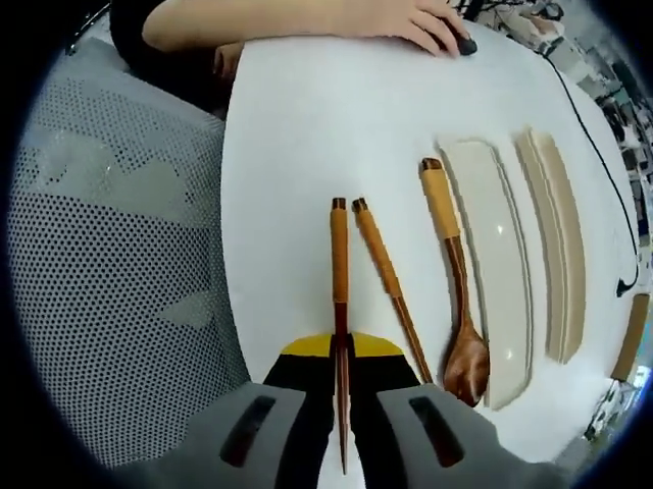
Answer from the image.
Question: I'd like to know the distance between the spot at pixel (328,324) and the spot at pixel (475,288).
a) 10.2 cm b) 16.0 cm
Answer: a)

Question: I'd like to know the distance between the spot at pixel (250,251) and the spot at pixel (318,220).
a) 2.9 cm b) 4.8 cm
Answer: b)

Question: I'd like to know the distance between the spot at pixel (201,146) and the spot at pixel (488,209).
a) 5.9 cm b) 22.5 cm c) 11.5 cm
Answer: b)

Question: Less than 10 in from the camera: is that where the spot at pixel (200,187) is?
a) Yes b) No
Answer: a)

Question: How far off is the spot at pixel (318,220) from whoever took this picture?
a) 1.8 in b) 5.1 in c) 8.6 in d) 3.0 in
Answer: b)

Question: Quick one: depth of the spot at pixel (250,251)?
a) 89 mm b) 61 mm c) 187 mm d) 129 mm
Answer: d)

